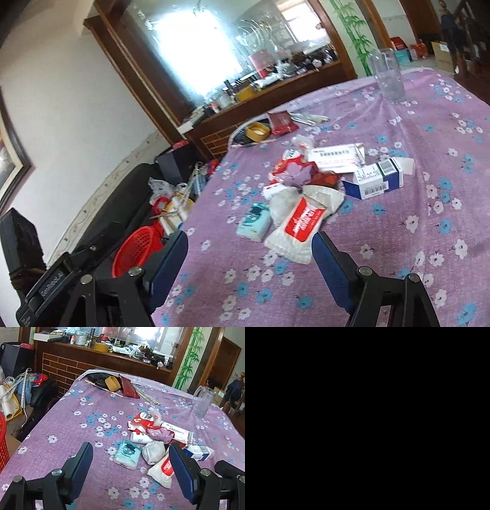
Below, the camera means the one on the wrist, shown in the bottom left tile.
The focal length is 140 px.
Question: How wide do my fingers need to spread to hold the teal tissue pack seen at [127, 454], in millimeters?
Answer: 56mm

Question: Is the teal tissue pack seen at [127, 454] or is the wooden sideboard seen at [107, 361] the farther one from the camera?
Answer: the wooden sideboard

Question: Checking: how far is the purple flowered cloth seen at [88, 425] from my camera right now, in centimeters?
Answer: 39.2cm

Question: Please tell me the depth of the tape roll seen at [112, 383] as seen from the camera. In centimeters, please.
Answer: 58.9cm

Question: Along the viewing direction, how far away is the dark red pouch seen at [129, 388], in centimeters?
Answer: 64.4cm

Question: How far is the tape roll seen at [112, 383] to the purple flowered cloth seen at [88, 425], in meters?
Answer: 0.254m

